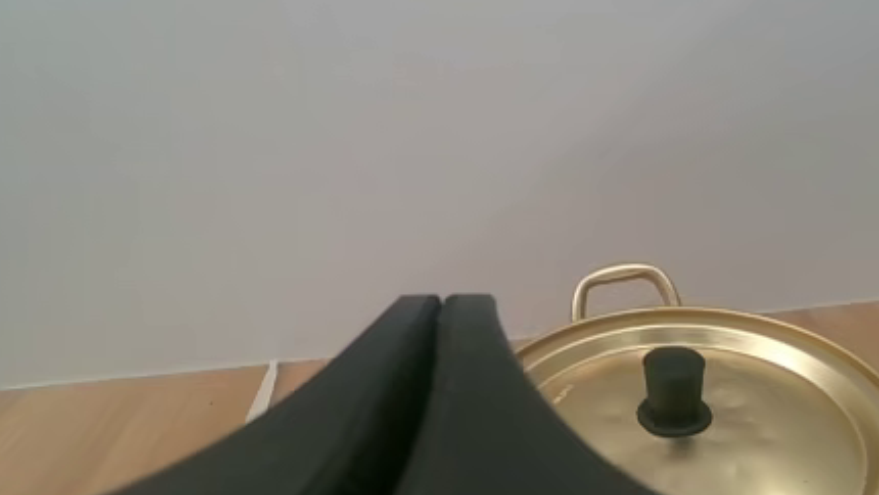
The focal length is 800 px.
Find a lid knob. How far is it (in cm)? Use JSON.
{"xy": [671, 412], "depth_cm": 29.0}
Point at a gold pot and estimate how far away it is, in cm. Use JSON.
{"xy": [802, 473], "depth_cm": 26.8}
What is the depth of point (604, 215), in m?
0.496
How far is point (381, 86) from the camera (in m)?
0.462
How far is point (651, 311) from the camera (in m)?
0.377
